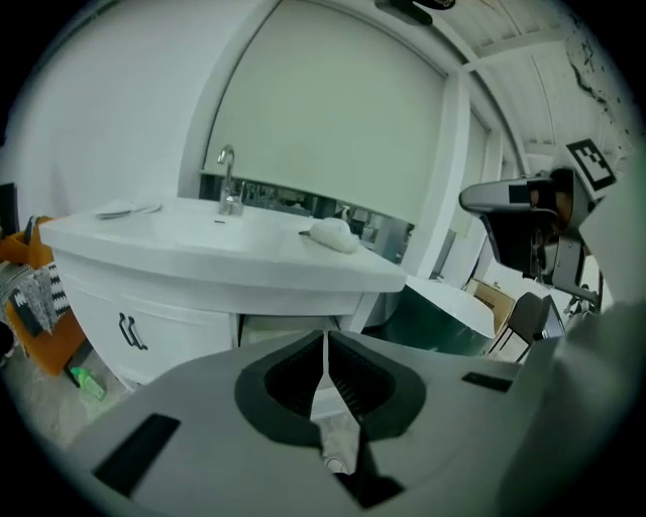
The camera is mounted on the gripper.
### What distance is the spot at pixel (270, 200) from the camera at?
134.2 cm

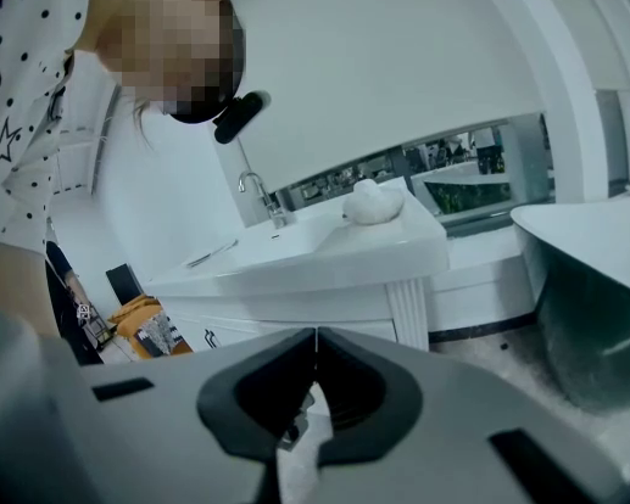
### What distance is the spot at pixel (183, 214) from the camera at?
108.7 cm

